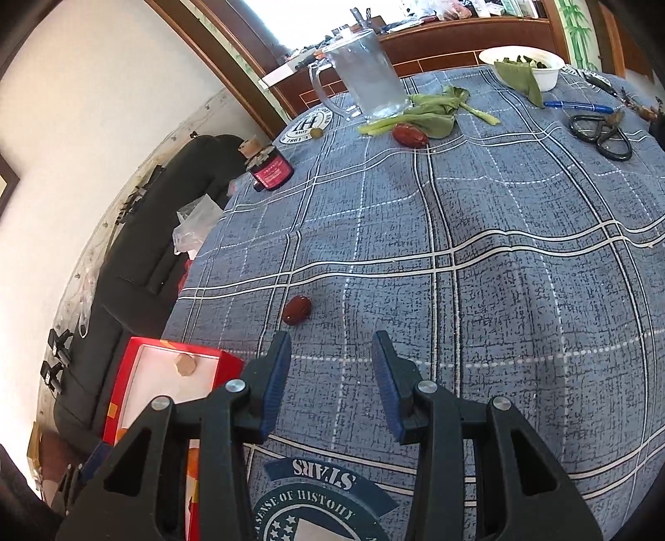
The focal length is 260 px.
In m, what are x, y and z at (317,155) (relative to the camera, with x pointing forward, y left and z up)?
(0.378, 0.018, 0.191)

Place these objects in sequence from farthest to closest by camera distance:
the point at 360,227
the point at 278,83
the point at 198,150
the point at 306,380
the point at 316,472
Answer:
the point at 198,150
the point at 278,83
the point at 360,227
the point at 306,380
the point at 316,472

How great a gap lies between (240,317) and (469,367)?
224 mm

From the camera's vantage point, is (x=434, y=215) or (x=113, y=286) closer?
(x=434, y=215)

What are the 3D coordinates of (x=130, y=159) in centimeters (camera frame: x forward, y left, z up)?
(91.9, 102.2, 59.7)

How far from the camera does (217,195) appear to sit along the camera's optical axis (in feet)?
3.52

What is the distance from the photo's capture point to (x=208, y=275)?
0.34 meters

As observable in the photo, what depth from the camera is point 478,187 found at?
177 mm

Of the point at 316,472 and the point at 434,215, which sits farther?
the point at 434,215

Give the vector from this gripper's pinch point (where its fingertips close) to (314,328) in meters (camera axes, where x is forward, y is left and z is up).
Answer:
(0.078, 0.013, -0.008)

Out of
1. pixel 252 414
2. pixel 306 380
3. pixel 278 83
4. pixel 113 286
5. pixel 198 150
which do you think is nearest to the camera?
pixel 252 414

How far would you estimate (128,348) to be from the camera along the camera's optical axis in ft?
1.02

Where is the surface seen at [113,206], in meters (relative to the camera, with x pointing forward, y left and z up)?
(0.901, 1.071, 0.341)

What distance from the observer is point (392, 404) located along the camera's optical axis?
0.08 meters

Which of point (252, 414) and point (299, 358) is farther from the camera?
point (299, 358)

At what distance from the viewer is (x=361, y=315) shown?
18.7 centimetres

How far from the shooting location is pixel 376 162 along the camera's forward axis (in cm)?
28.3

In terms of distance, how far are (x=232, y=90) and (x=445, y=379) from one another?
1522mm

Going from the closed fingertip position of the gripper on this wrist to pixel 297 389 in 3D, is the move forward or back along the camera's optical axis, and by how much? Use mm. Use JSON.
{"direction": "forward", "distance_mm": 54}

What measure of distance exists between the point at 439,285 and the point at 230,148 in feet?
4.21

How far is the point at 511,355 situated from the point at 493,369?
0.01m

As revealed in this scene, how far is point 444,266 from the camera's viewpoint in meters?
0.18

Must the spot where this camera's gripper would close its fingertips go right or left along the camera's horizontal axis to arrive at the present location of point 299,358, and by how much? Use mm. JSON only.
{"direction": "left", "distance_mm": 25}

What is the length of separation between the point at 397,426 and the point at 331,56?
394 millimetres

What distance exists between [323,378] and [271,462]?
8.3cm

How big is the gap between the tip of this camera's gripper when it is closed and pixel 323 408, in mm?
68

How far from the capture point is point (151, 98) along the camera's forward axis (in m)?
0.90
